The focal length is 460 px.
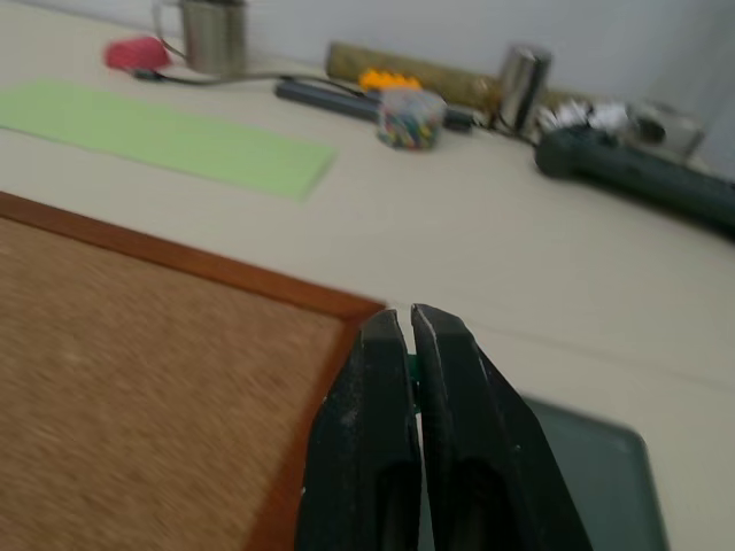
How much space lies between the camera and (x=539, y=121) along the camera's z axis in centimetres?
51.1

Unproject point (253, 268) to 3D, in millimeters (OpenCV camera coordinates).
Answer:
(-62, -4, 253)

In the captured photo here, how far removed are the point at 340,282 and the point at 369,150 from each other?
0.21 meters

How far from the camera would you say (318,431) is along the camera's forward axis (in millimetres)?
65

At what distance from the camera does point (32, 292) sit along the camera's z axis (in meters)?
0.21

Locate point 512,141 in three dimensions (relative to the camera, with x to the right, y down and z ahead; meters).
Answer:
(0.177, -0.157, 0.528)

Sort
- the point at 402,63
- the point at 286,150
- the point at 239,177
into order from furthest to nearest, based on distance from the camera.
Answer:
the point at 402,63
the point at 286,150
the point at 239,177

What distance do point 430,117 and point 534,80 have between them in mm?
137

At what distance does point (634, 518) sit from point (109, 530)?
0.19 meters

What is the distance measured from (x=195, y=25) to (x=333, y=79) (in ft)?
0.56

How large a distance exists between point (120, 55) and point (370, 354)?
55.1cm

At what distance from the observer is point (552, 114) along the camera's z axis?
0.53 metres

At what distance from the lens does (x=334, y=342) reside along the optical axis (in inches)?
8.69

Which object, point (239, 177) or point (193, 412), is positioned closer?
point (193, 412)

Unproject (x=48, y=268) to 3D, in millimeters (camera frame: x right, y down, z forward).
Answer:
(-162, -4, 229)

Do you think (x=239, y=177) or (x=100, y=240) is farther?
(x=239, y=177)

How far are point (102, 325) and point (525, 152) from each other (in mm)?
460

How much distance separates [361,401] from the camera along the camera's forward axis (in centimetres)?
6.7

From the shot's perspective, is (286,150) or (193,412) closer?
(193,412)

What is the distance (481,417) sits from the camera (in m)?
0.06

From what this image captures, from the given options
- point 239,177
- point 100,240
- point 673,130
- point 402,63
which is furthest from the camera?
point 402,63

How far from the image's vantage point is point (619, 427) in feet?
0.67

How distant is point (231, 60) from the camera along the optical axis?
50.9 centimetres
